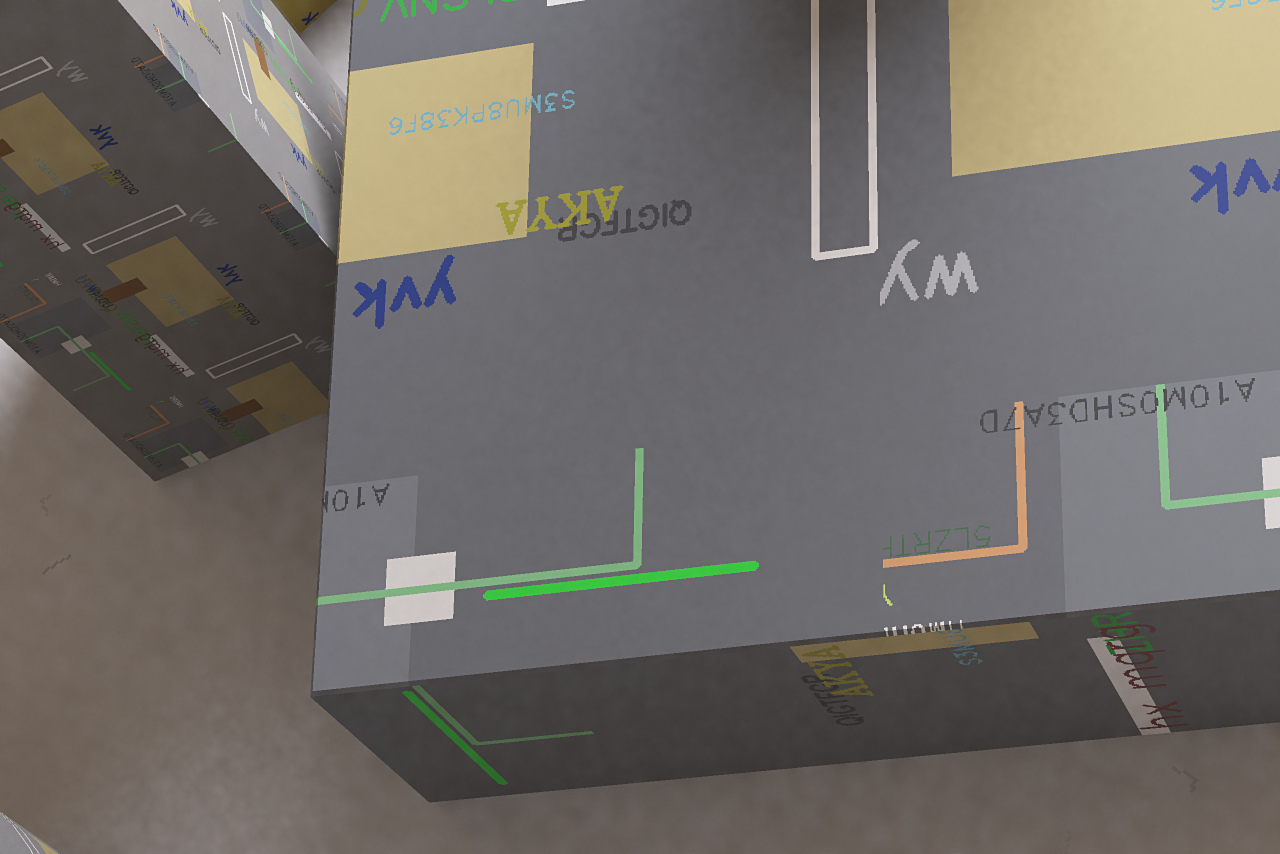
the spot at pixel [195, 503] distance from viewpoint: 31.9 inches
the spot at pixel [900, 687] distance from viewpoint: 27.4 inches
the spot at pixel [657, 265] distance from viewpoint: 28.4 inches
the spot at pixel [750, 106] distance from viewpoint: 28.7 inches
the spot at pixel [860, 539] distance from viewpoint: 26.8 inches
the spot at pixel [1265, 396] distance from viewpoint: 26.3 inches
